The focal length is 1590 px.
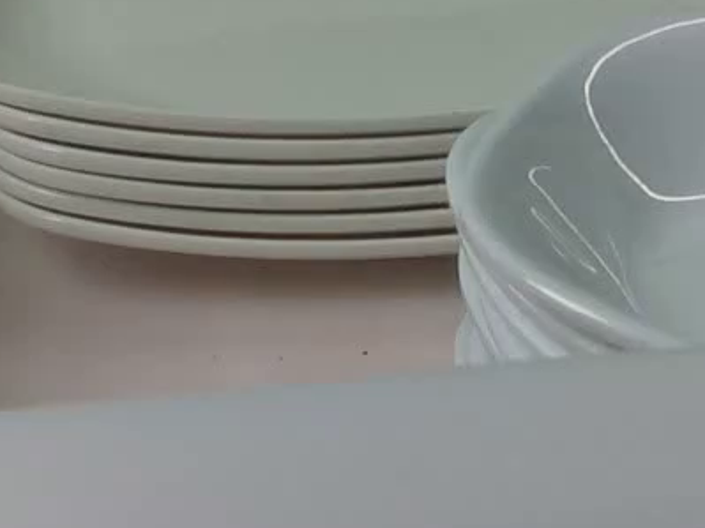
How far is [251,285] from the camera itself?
1.394ft

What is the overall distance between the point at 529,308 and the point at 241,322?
165mm

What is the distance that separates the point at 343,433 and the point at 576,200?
0.15 m

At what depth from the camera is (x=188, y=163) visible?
382 mm

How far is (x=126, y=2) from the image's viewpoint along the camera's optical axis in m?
0.47

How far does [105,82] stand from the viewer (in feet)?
1.44

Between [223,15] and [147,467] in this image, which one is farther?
[223,15]

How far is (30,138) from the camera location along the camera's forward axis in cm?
38.7

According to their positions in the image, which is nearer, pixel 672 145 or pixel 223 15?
pixel 672 145

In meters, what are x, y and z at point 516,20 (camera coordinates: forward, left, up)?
(0.456, -0.047, 0.070)

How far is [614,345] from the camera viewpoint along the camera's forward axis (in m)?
0.25

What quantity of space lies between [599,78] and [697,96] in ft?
0.07

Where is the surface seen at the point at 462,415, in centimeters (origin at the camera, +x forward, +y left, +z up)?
(15.2, -1.0, -1.4)

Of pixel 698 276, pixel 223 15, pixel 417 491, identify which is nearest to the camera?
pixel 417 491

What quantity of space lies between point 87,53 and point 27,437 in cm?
30.7

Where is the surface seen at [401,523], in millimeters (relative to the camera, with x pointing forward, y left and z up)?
(142, -4, -23)

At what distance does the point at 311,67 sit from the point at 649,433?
1.002 feet

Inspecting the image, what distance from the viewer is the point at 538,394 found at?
15.4 cm

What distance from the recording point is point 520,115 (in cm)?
29.5

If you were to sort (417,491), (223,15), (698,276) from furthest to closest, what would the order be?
(223,15)
(698,276)
(417,491)

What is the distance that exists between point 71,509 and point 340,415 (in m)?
0.03

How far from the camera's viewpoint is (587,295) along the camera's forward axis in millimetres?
253

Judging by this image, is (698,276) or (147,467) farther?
(698,276)
